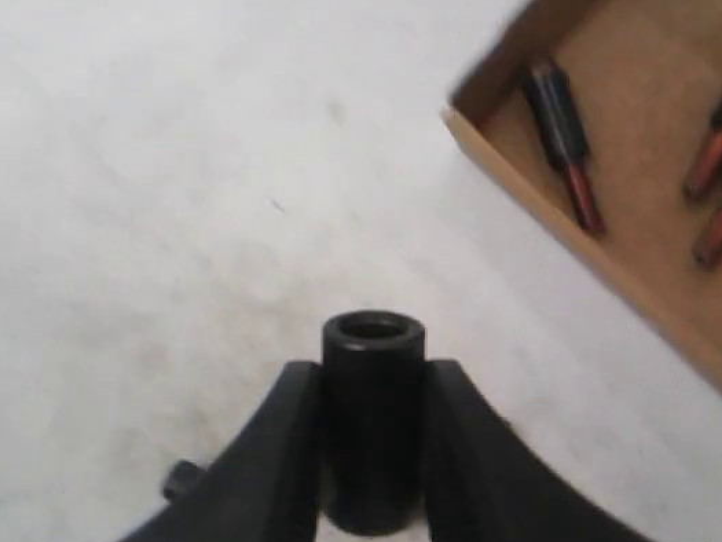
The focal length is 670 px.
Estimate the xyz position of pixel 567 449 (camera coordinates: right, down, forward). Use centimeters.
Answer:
(8.5, 7.3, 28.3)

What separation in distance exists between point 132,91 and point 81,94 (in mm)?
31

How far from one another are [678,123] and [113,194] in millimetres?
279

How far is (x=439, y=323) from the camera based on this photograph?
30.5 cm

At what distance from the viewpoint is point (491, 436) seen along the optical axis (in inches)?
3.55

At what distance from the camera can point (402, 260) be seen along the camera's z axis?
12.34 inches

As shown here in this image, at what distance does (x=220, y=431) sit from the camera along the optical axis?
0.32 m

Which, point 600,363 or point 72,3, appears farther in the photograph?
point 72,3

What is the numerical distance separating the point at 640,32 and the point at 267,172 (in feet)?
0.62

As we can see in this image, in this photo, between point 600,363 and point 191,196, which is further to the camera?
point 191,196

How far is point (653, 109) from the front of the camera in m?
0.29

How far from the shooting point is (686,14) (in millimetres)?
296

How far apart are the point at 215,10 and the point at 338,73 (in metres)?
0.08

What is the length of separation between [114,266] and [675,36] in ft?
0.96

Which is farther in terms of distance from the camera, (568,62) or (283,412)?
(568,62)

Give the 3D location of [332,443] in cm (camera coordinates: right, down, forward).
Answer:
(-0.5, 2.8, 11.2)

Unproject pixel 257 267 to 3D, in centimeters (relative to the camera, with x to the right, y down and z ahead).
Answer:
(-5.1, -0.2, 33.1)

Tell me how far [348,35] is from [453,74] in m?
0.06

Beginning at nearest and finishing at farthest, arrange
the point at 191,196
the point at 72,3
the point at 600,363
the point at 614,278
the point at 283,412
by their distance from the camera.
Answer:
the point at 283,412 < the point at 614,278 < the point at 600,363 < the point at 191,196 < the point at 72,3

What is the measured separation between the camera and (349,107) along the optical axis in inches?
13.06

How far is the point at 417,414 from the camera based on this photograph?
112 millimetres

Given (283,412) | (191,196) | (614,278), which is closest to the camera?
(283,412)

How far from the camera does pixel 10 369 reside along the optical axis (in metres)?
0.36
